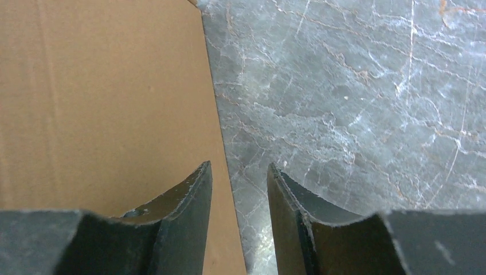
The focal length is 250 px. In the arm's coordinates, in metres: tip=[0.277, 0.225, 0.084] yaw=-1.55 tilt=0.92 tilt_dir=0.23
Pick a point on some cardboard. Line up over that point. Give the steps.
Cardboard: at (110, 131)
Going straight down, the gripper lands at: (261, 157)
Gap right in the image ≈ -0.039 m
Gap up in the image ≈ 0.020 m
Image right, in the arm's axes = (cos(yaw), sin(yaw)) = (cos(-1.55), sin(-1.55)) = (0.021, -1.000)
Image up, in the arm's axes = (-sin(yaw), cos(yaw)) = (1.000, 0.021)
Move = gap right × image right + gap up × image up = -0.039 × (0.021, -1.000) + 0.020 × (1.000, 0.021) = (0.019, 0.039) m
New position = tip + move = (0.277, 0.225) + (0.019, 0.039) = (0.296, 0.264) m
Length of the move = √(0.019² + 0.039²) = 0.043 m
Lined up before moving (within 0.02 m)? 0.043 ≥ 0.02, so no
